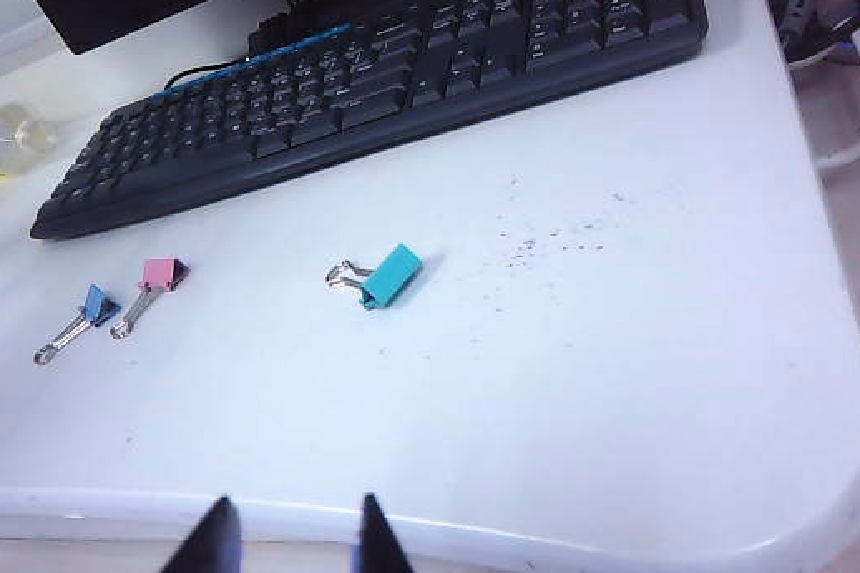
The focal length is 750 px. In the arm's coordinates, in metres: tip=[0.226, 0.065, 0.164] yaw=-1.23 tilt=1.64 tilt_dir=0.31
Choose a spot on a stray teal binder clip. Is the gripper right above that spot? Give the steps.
Stray teal binder clip: pixel (381, 284)
Spot straight below the gripper: below the picture
Offset right in the picture ≈ -0.027 m
Offset up in the picture ≈ 0.180 m
Picture right, in the arm's axes = (cos(yaw), sin(yaw)) = (cos(-1.23), sin(-1.23)) = (0.334, -0.942)
Picture up, in the arm's axes = (-sin(yaw), cos(yaw)) = (0.942, 0.334)
Move = offset right × picture right + offset up × picture up = -0.027 × (0.334, -0.942) + 0.180 × (0.942, 0.334) = (0.161, 0.086) m
New position = tip + move = (0.226, 0.065) + (0.161, 0.086) = (0.387, 0.151) m
Distance to move = √(0.161² + 0.086²) = 0.183 m
Lined up (within 0.02 m)? 0.183 ≥ 0.02, so no
